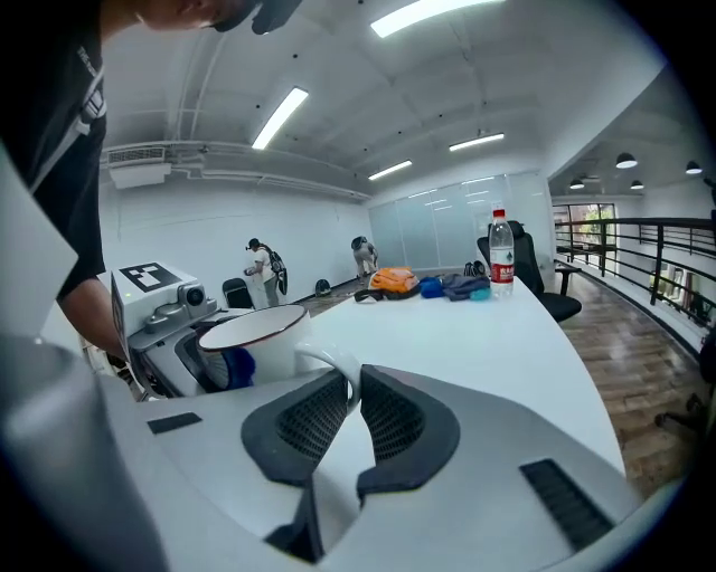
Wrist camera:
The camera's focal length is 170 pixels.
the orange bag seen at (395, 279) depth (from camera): 54.4 cm
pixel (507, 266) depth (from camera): 33.6 cm
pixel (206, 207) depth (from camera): 244.8 cm
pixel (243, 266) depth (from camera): 302.5 cm
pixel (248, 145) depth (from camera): 213.0 cm
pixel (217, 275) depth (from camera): 265.0 cm
